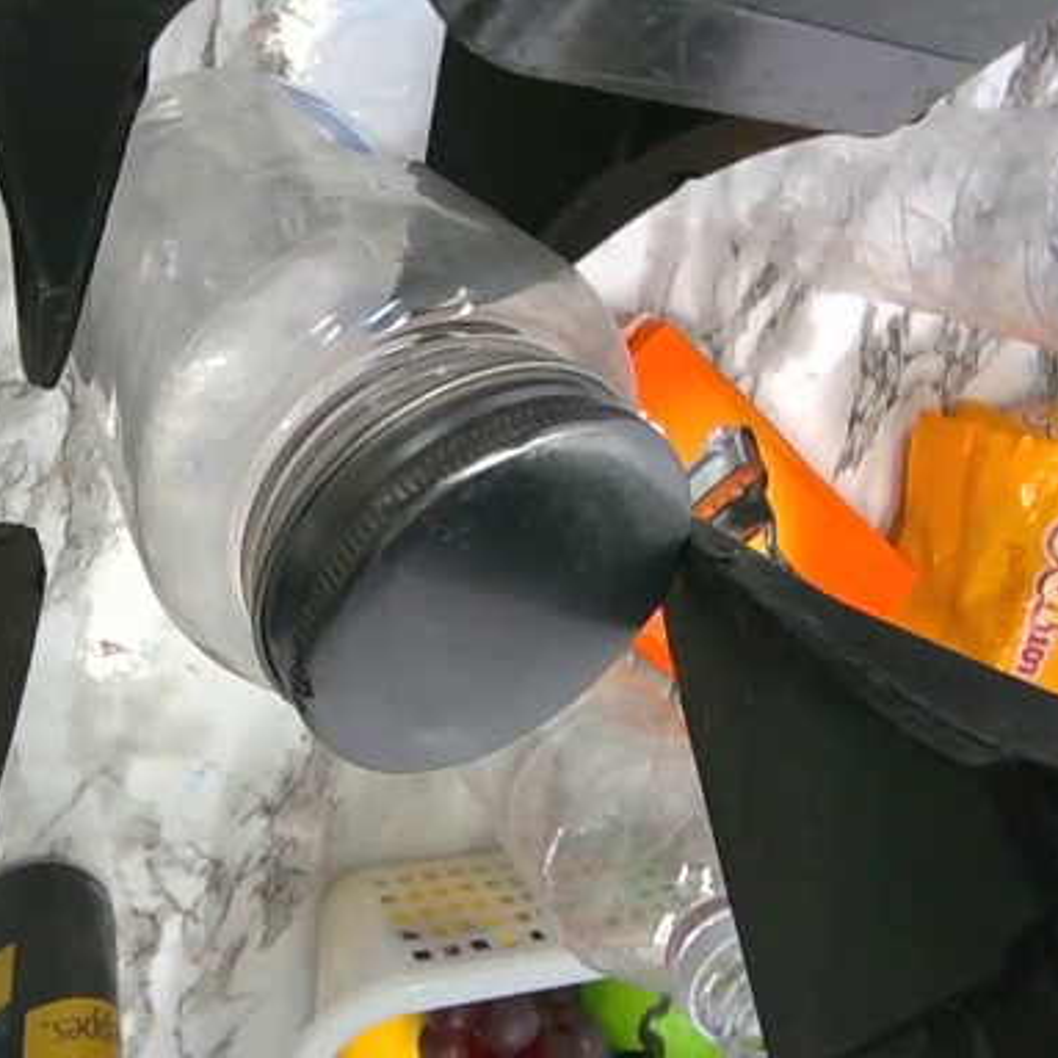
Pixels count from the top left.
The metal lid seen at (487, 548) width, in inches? 2.0 in.
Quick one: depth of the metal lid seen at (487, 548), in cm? 11.9 cm.
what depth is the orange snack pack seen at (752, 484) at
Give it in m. 0.422 m.
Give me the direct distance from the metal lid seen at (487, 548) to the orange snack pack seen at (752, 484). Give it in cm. 33.1 cm.
